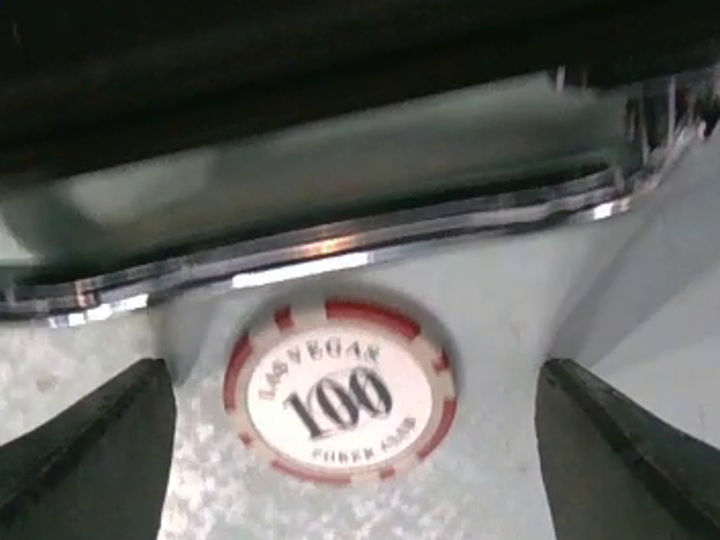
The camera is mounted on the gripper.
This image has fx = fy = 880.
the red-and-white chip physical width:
4.0 cm
